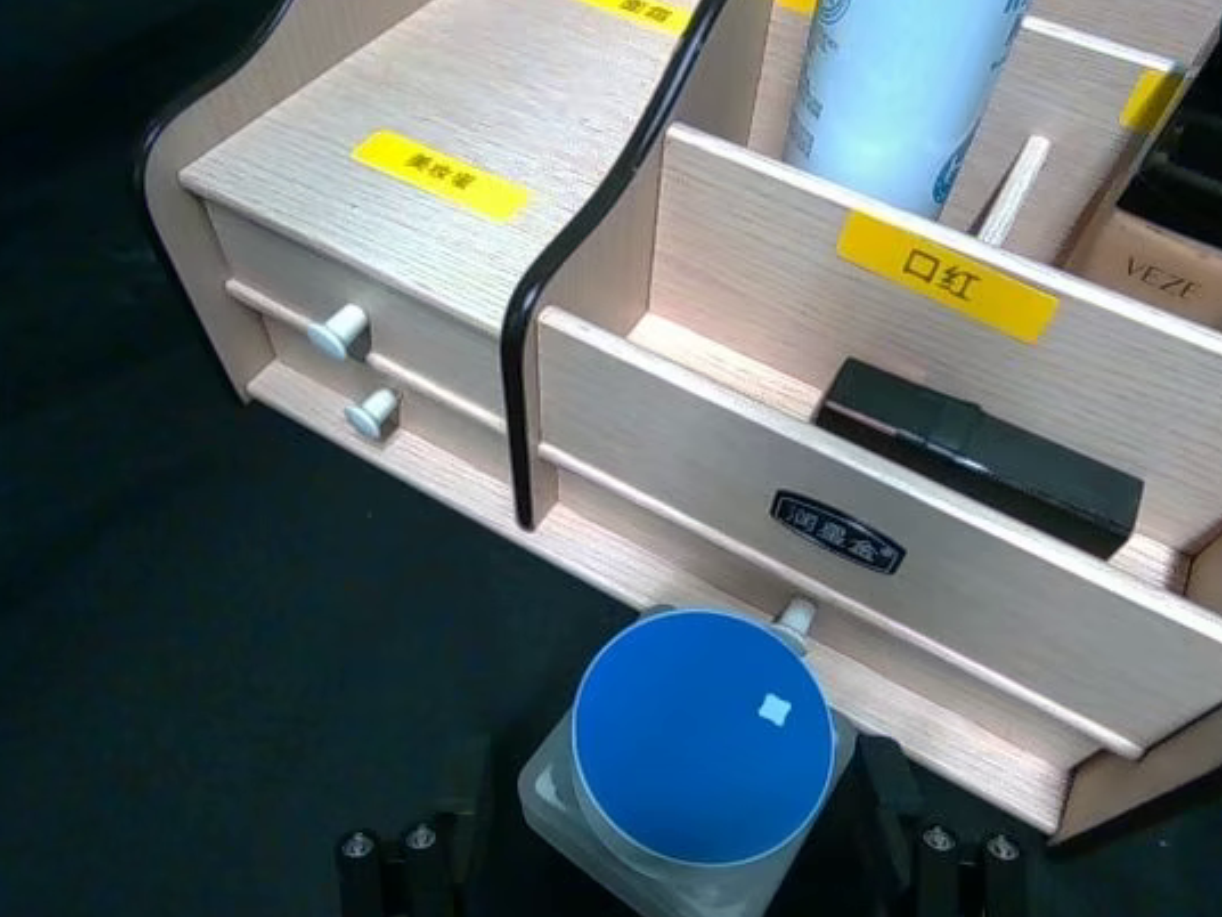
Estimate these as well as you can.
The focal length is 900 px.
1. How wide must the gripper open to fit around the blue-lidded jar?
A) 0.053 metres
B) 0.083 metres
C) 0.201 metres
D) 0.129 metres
A
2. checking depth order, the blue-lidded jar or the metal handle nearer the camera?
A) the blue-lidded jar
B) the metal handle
A
